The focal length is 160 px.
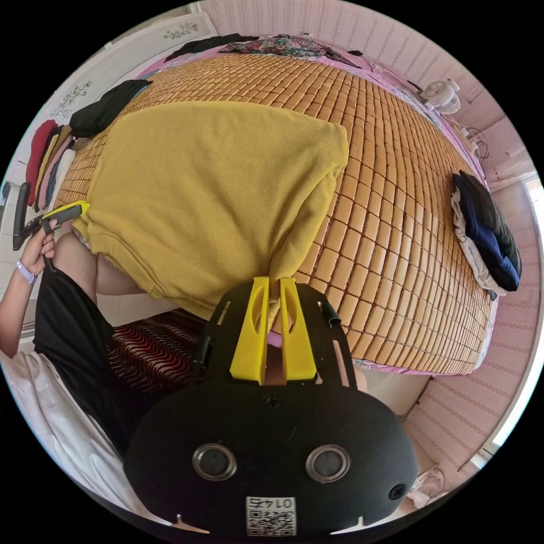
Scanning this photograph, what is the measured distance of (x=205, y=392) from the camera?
0.04 meters

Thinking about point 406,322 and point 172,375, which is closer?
point 406,322

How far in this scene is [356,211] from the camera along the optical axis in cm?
19.3

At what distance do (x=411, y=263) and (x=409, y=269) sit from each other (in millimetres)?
11

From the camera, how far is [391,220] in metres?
0.20

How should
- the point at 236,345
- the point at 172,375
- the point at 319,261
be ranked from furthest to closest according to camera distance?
the point at 172,375 → the point at 319,261 → the point at 236,345

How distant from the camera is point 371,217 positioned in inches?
7.64

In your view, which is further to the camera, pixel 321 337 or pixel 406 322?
pixel 406 322

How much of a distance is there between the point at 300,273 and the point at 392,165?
0.908 feet

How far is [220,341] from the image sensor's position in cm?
7.0

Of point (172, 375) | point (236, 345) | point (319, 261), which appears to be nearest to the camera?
point (236, 345)

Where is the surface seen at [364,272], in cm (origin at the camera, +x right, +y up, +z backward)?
(12.2, 0.7, -19.3)

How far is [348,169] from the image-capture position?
0.19m

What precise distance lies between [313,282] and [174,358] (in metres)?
0.37

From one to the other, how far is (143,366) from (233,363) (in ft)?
1.19

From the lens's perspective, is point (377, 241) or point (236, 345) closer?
point (236, 345)

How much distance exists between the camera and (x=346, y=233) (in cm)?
19.4

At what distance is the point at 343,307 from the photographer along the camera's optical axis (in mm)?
191

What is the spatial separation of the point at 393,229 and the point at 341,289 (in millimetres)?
130

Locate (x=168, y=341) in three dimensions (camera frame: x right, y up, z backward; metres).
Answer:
(-0.294, -0.180, -0.367)

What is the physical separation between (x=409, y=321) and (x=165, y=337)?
1.890 feet

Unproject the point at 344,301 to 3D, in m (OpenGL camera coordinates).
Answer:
(0.092, -0.031, -0.192)

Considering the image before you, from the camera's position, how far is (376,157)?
7.74 inches
